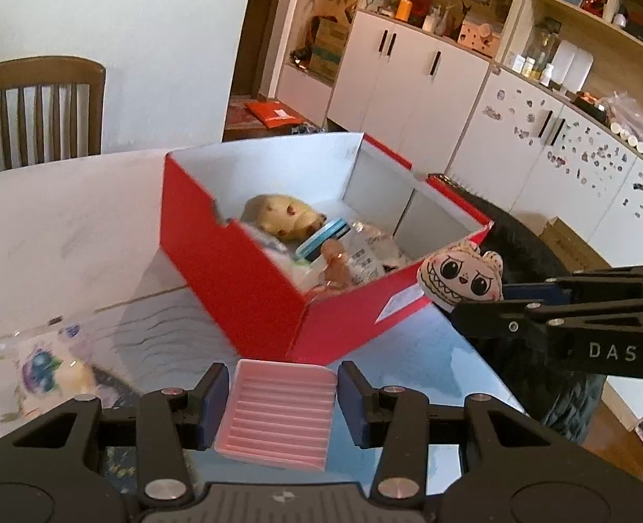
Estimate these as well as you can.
Prompt: What's the z-distance of the spot at (508, 64) from the camera, in inches? A rough figure will do. Leave out the unit.
Response: 66

Prompt: What's the z-distance of the spot at (534, 193) from the camera, in inches? A rough figure will do. Leave out the unit.
Response: 66

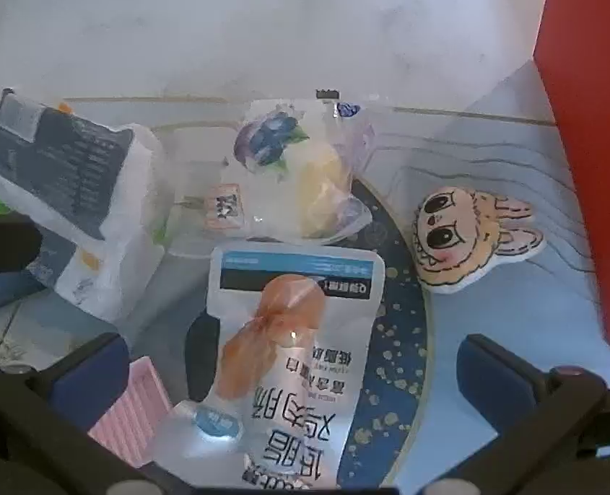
Prompt: What's the z-distance of the spot at (434, 448) from the camera, in inches? A rough figure will do. Leave out the unit.
Response: 8

Prompt: What's the z-distance of the spot at (397, 123) from the camera, in inches? A rough figure will do. Leave out the unit.
Response: 12

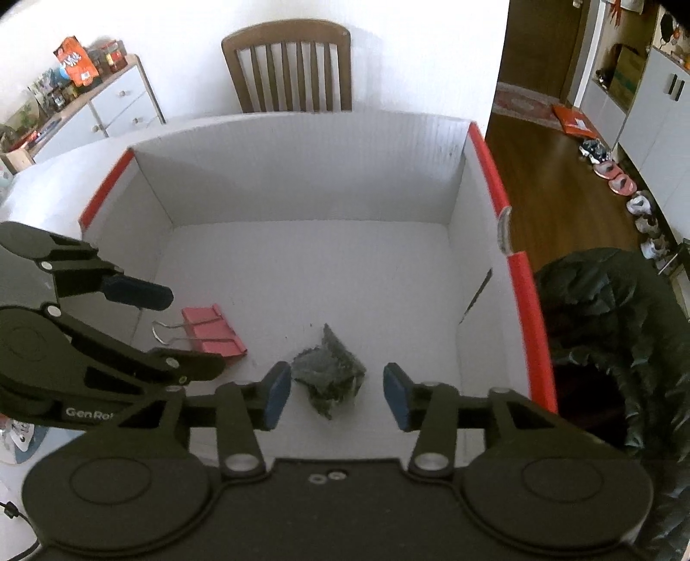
Prompt: What's the z-distance of the spot at (171, 263) from the camera, in inches? A rough figure will do. Leave out the unit.
Response: 11

Prompt: What's the z-distance of the spot at (450, 98) from the camera, in inches? A rough figure will do. Leave out the unit.
Response: 35

